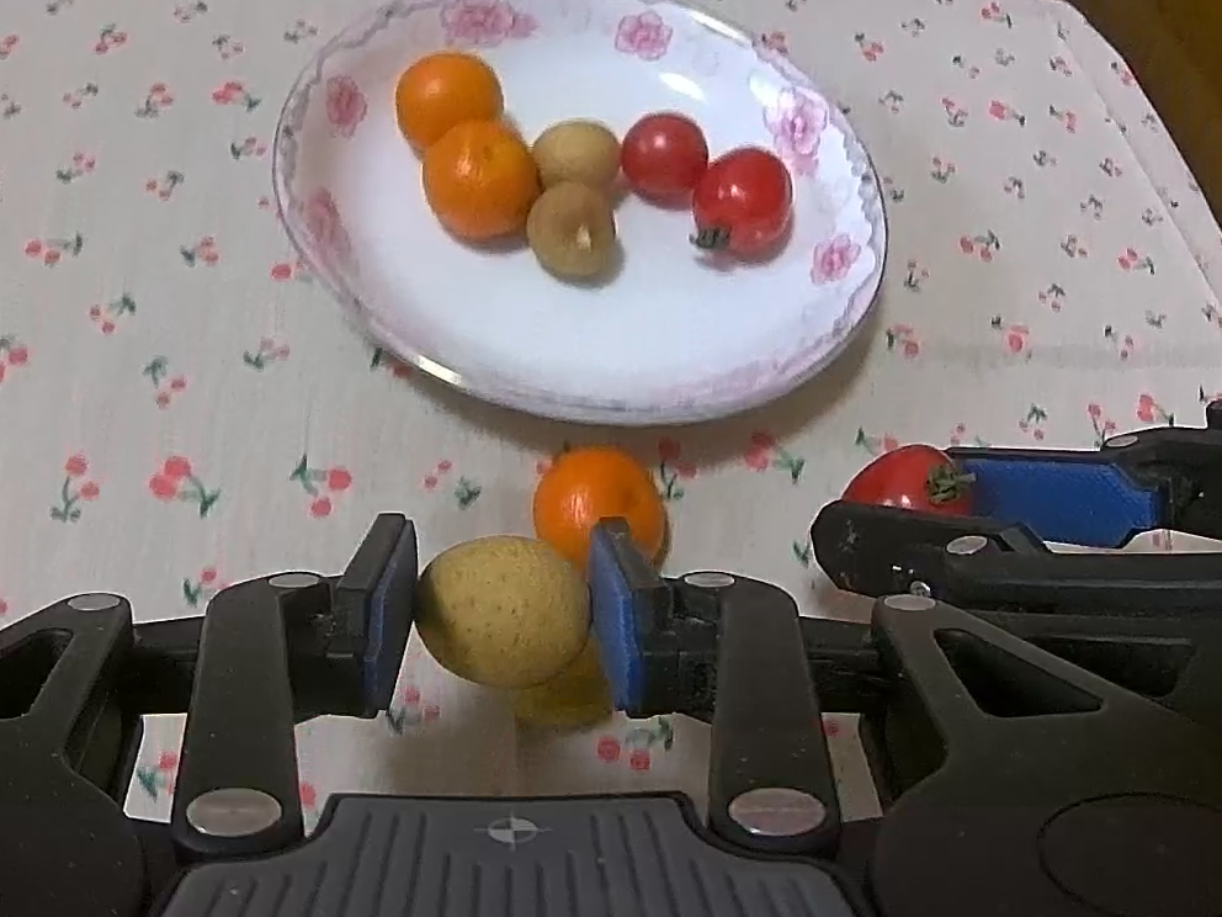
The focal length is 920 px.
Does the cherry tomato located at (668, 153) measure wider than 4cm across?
no
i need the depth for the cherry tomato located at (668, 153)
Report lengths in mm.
280mm
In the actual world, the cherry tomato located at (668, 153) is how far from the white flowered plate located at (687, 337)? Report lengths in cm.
5.9cm
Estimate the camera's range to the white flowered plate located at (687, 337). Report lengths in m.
0.266m
